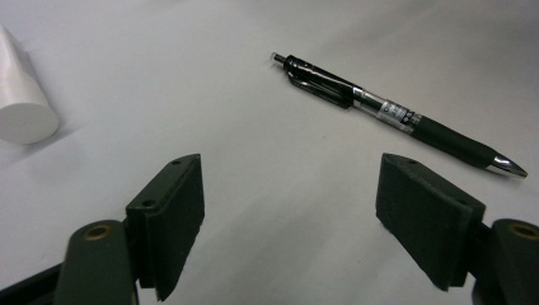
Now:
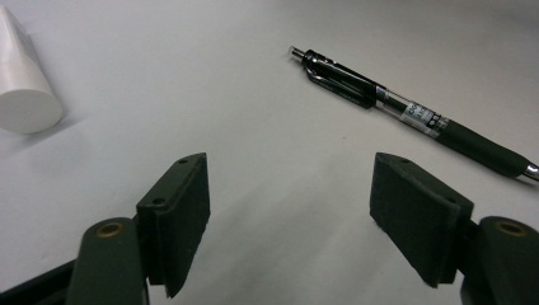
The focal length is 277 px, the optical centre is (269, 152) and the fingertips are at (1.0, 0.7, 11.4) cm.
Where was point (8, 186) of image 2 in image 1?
[8, 193]
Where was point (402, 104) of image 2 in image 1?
[378, 103]
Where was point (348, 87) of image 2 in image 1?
[328, 88]
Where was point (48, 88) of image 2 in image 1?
[44, 101]
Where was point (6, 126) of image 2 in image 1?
[7, 137]
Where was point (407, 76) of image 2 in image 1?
[384, 77]
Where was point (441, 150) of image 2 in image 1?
[416, 145]
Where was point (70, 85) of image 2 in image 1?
[66, 97]
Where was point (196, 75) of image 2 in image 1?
[184, 83]
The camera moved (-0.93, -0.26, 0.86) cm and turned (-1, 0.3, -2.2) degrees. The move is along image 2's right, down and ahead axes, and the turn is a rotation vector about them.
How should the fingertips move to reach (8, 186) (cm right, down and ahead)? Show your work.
In image 1: (8, 193)
Lens distortion: small
Corrected for the turn = (8, 193) rotated by (1, -0.3, 2.2) degrees = (5, 178)
Disparity in y = 178 - 186 = -8 px, too small to triangulate
Depth ≈ 12.7 cm
Right of the camera = (x - centre x) * depth / focal length = (8 - 269) * 12.7 / 277 = -12.0 cm
Down from the camera = (y - centre y) * depth / focal length = (186 - 152) * 12.7 / 277 = 1.6 cm
Offset = (right, down, depth) - fingertips = (-12.0, 1.6, 12.7) - (1.0, 0.7, 11.4) = (-13.0, 0.9, 1.3) cm
Is that point where the fingertips would close? no
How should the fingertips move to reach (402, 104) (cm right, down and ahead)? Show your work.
In image 1: (378, 103)
Lens distortion: small
Corrected for the turn = (378, 103) rotated by (1, -0.3, 2.2) degrees = (379, 102)
Disparity in x = 379 - 402 = -23 px
Pixels from centre = 379 - 269 = 110 px
Depth = (focal length * move right - pixels from centre * move ahead) / disparity = (277 * (-0.93) - 110 * 0.86) / (-23) = (-257.61 - 94.6) / (-23) = -352.21 / (-23) = 15.3 cm
Right of the camera = (x - centre x) * depth / focal length = (402 - 269) * 15.3 / 277 = 7.3 cm
Down from the camera = (y - centre y) * depth / focal length = (104 - 152) * 15.3 / 277 = -2.7 cm
Offset = (right, down, depth) - fingertips = (7.3, -2.7, 15.3) - (1.0, 0.7, 11.4) = (6.3, -3.4, 3.9) cm
Is that point where the fingertips would close? no
